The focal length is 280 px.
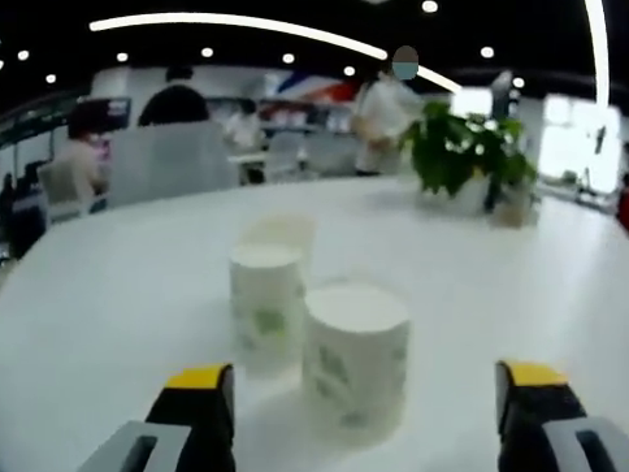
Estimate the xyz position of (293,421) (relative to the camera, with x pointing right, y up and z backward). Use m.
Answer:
(-0.018, -0.114, -0.145)

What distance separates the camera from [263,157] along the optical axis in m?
2.719

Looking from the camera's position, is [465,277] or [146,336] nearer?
[146,336]

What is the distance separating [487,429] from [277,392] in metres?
0.145

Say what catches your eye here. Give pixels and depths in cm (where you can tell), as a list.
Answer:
- inverted paper cup (356,359): 11.2 cm
- white bench (108,291)

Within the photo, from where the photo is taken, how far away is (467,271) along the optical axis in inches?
13.49

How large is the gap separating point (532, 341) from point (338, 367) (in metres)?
0.214

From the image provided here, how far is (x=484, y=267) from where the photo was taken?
0.353 meters

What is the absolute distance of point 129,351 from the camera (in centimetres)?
18.9

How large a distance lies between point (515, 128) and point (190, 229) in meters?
0.794

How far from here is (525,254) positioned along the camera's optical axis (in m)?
0.402

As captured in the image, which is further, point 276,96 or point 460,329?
point 276,96

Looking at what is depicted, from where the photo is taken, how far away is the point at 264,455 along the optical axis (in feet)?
0.392

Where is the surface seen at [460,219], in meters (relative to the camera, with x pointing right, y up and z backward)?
(0.361, 0.045, -0.620)

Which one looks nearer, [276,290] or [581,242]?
[276,290]

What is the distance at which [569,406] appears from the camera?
46 millimetres

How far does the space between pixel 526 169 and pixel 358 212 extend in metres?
0.450

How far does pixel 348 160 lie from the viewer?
3065 mm
